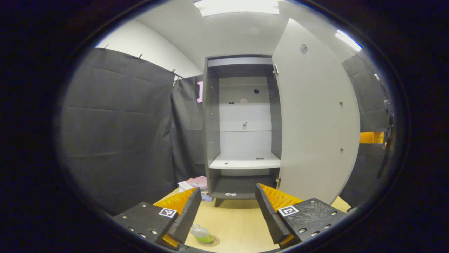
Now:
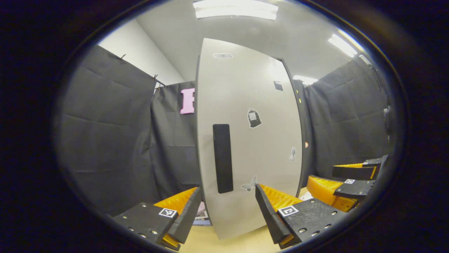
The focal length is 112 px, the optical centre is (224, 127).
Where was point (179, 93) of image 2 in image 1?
[196, 84]
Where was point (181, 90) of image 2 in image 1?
[198, 82]
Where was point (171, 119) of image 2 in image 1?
[189, 107]
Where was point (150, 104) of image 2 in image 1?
[170, 94]
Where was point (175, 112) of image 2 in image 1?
[192, 101]
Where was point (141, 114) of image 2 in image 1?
[163, 103]
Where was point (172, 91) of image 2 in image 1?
[189, 83]
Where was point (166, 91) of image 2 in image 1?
[184, 83]
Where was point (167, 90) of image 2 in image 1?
[185, 82]
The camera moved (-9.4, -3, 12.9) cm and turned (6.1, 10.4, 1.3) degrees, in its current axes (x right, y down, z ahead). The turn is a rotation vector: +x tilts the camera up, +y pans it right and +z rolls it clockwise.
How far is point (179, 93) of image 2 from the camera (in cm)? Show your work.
Same point in image 1: (196, 84)
Lens distortion: too large to triangulate
Depth by eye: about 111.0 cm
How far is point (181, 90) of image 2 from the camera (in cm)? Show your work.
Same point in image 1: (198, 82)
Lens distortion: too large to triangulate
Depth by eye: about 111.8 cm
